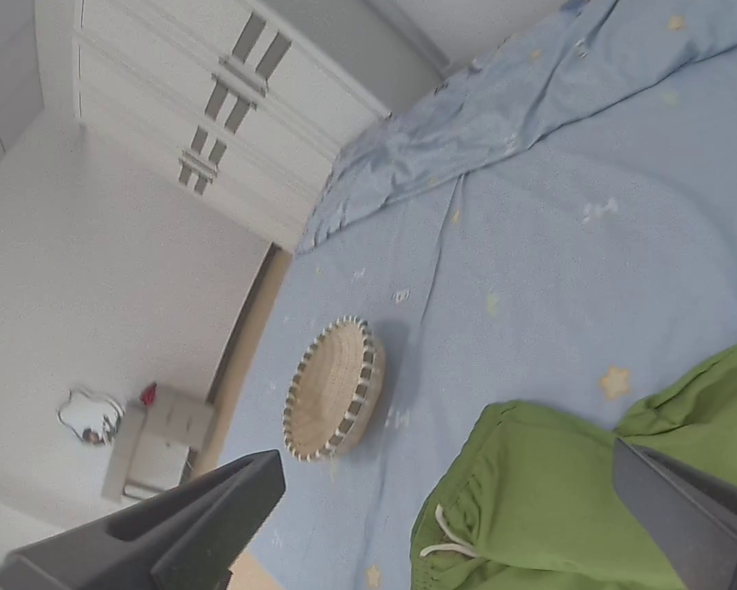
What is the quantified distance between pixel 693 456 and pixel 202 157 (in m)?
2.313

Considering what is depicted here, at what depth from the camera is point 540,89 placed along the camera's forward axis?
21.86 inches

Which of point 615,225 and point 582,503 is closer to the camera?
point 582,503

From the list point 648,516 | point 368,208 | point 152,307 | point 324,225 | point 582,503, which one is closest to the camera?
point 648,516

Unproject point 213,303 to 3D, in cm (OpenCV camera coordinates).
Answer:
(-155.8, 9.2, 352.3)

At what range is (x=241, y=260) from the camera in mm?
3746

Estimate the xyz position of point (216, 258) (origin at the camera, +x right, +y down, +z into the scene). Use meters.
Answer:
(-1.557, -0.360, 3.582)

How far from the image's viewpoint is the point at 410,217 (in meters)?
0.829

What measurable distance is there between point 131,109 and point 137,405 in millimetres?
2335

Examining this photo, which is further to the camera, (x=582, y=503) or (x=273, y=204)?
(x=273, y=204)

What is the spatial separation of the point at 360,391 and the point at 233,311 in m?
3.409

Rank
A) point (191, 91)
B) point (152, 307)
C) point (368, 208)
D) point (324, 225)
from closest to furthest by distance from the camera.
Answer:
point (368, 208) → point (324, 225) → point (191, 91) → point (152, 307)

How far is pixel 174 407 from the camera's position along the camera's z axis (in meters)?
2.912

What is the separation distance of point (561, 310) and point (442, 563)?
1.076 feet

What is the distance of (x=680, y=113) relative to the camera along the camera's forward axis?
1.124 feet

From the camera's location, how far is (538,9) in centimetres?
110.0

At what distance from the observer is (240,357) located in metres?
3.437

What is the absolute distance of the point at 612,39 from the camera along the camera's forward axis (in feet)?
1.433

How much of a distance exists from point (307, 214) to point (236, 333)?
1.995 m

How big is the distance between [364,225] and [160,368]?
2.992m

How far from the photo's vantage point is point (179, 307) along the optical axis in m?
3.316

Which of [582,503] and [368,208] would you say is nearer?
[582,503]

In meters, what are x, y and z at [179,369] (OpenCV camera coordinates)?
(-1.810, 0.705, 3.262)
